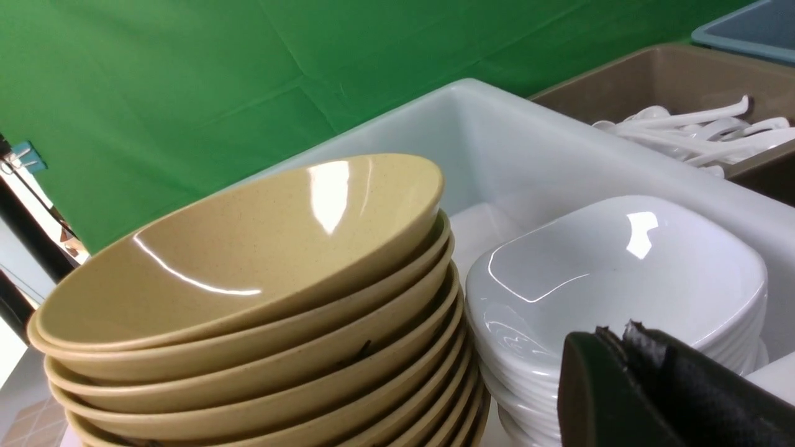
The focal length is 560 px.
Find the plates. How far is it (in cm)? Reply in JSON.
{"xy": [621, 273], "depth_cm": 30.2}
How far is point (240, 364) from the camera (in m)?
0.224
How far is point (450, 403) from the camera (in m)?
0.284
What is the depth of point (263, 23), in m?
0.584
